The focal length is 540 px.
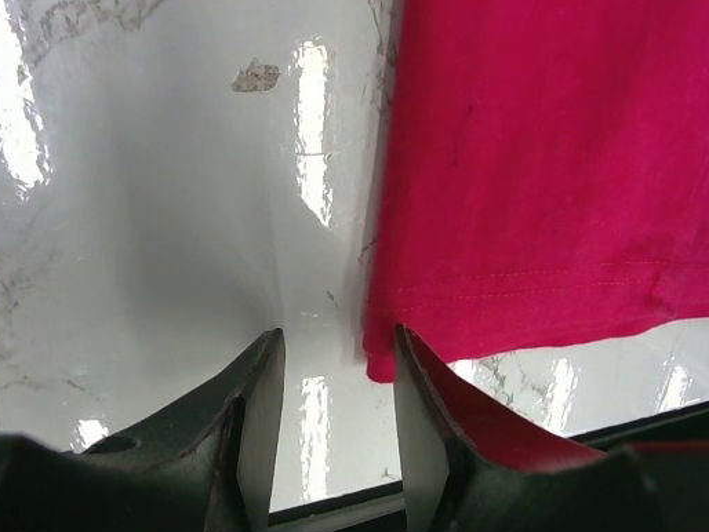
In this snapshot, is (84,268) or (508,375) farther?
(508,375)

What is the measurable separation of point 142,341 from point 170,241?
0.028 m

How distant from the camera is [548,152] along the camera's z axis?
0.502 ft

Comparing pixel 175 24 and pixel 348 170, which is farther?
pixel 348 170

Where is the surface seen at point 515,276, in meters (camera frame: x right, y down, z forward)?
(0.049, 0.003, 0.167)

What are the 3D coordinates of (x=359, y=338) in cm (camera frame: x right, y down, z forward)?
(0.1, 2.2, 16.3)

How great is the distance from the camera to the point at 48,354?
13.1cm

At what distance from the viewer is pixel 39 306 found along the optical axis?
0.126 metres

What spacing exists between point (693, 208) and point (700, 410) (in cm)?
11.9

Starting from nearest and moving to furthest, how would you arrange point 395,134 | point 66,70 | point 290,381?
point 66,70
point 395,134
point 290,381

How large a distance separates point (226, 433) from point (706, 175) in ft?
0.580

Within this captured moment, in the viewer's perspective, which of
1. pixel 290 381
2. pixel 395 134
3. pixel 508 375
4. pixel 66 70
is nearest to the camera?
pixel 66 70

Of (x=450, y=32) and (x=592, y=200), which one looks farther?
(x=592, y=200)

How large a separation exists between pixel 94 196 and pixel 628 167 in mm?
148

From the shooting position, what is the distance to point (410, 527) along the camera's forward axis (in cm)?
11.2

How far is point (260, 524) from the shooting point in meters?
0.105

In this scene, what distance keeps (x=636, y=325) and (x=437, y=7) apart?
0.450ft

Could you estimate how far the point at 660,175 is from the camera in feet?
0.561

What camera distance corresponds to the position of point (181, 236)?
0.431ft

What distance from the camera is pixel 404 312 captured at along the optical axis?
157 mm

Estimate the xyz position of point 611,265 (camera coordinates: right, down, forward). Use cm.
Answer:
(8.5, 0.0, 18.0)

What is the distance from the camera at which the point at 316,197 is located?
0.140 metres

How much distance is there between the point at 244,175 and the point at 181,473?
0.087 metres
